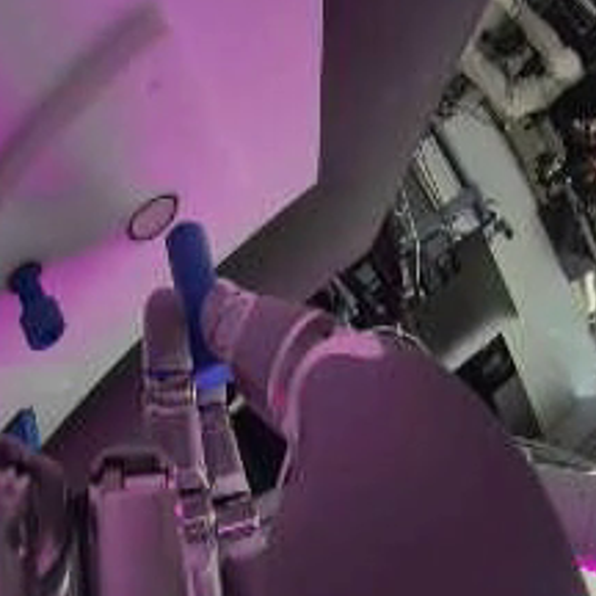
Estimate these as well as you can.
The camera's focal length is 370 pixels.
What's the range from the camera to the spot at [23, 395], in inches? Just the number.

6.1

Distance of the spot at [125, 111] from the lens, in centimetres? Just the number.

9.8

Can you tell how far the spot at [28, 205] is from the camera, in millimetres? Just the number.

89

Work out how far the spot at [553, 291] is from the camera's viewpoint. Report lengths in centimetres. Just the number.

276.5

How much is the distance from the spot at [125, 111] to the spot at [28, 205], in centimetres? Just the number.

3.3

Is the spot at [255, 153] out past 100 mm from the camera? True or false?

True.

